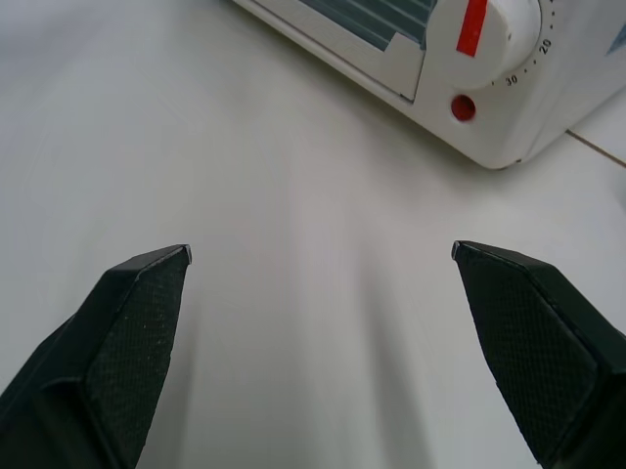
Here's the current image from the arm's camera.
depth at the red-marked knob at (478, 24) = 14.4 centimetres
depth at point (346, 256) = 18.7 centimetres
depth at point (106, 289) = 7.1 centimetres
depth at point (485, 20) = 14.2 centimetres
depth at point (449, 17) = 15.3 centimetres
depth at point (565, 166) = 21.4 centimetres
